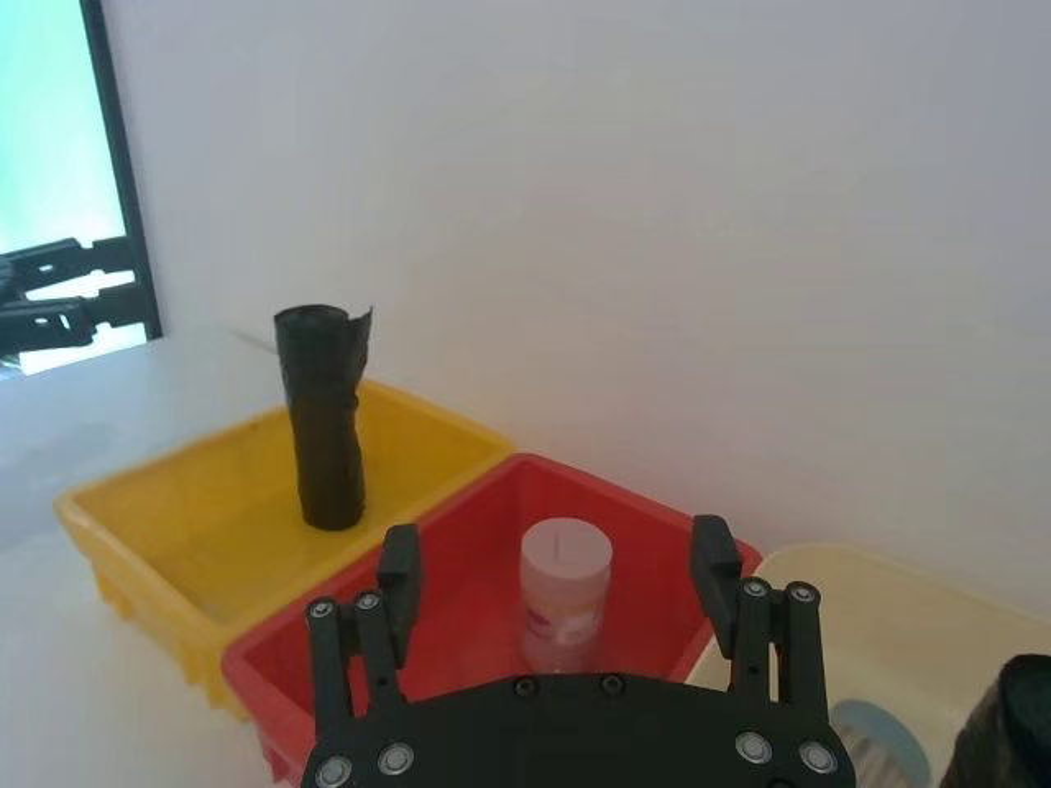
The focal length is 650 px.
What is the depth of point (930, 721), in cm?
34.6
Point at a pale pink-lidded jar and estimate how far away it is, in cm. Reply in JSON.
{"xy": [567, 557], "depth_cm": 33.5}
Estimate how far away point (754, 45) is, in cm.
34.4
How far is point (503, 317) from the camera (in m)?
0.514
